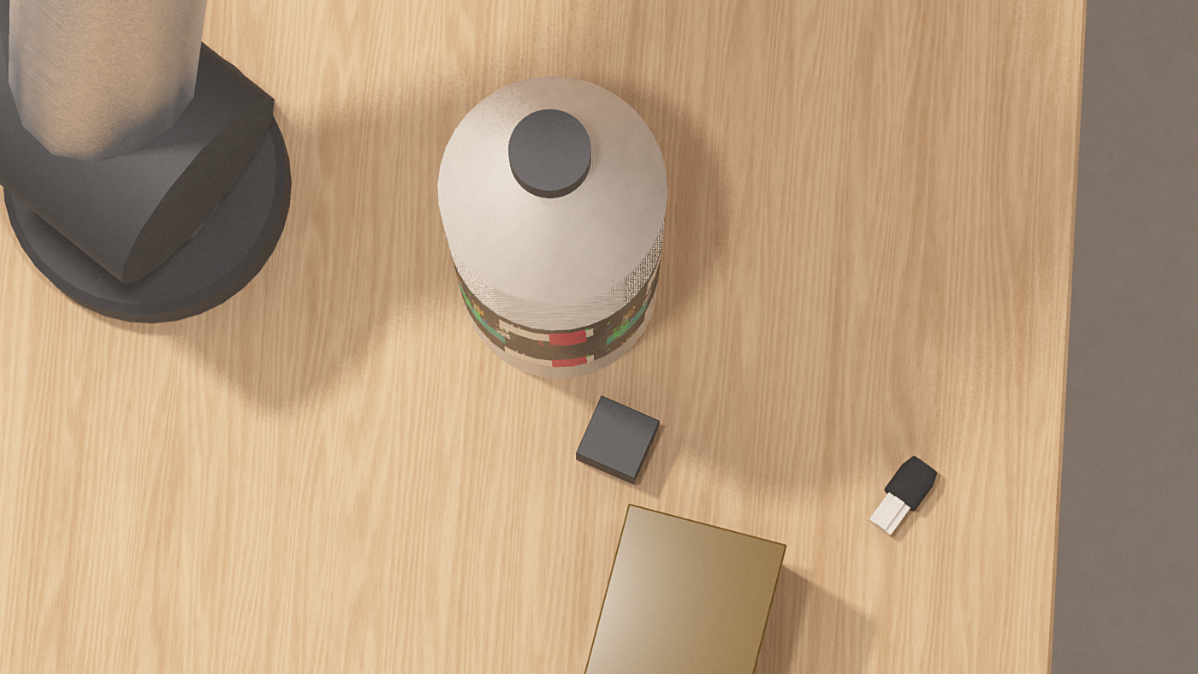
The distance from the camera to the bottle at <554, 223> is 1.29 metres.
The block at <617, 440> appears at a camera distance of 1.53 metres.
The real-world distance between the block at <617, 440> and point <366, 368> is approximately 0.12 metres.
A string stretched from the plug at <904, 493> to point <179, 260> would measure 0.33 metres.
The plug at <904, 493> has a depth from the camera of 1.54 metres.
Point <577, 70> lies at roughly 1.58 metres from the camera.
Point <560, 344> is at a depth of 1.45 metres.
